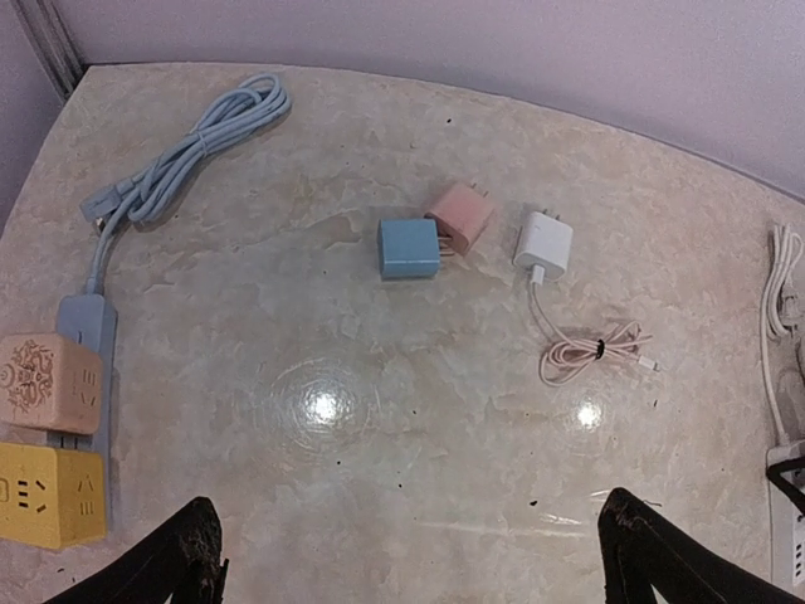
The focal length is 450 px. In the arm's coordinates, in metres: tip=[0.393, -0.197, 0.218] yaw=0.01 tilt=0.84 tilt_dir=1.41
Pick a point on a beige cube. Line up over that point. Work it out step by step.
Beige cube: at (48, 371)
Spot straight below the gripper: (354, 485)
Error right in the image ≈ -0.187 m
Error up in the image ≈ 0.052 m
Image right, in the arm's axes = (cos(yaw), sin(yaw)) = (cos(0.01), sin(0.01)) = (1.000, 0.010)
Image up, in the arm's axes = (-sin(yaw), cos(yaw)) = (-0.010, 1.000)
Move = error right * image right + error up * image up = -0.187 * (1.000, 0.010) + 0.052 * (-0.010, 1.000) = (-0.188, 0.050) m
New position = tip + move = (0.393, -0.197) + (-0.188, 0.050) = (0.205, -0.147) m
Distance to move = sqrt((-0.188)^2 + 0.050^2) = 0.195 m
Lined up before the move (within 0.02 m)? 0.195 >= 0.02, so no
